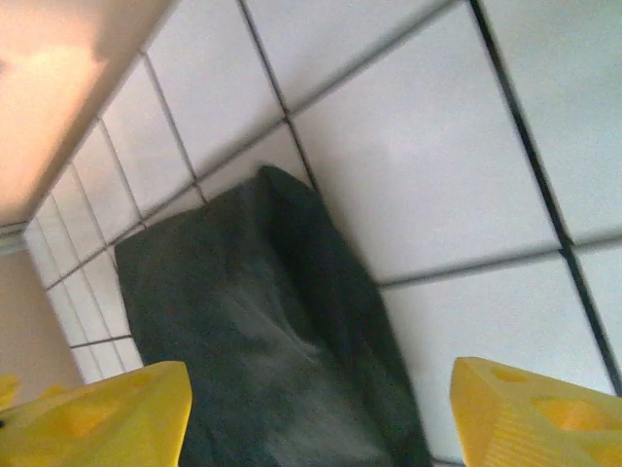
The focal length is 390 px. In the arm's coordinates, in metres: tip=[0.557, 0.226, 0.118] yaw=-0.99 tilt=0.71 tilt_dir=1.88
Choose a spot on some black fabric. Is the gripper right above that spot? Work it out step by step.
Black fabric: at (298, 388)
Going straight down, the gripper lands at: (462, 265)
Offset right in the picture ≈ -0.064 m
Offset up in the picture ≈ -0.070 m
Picture right, in the arm's axes = (cos(yaw), sin(yaw)) = (cos(-0.99), sin(-0.99)) = (0.549, -0.836)
Picture up, in the arm's axes = (-sin(yaw), cos(yaw)) = (0.836, 0.549)
Move = offset right × picture right + offset up × picture up = -0.064 × (0.549, -0.836) + (-0.070) × (0.836, 0.549) = (-0.094, 0.015) m
Goal = tip + move = (0.557, 0.226) + (-0.094, 0.015) = (0.463, 0.241) m
Length of the move = √((-0.094)² + 0.015²) = 0.095 m
Lined up (within 0.02 m)? 0.095 ≥ 0.02, so no
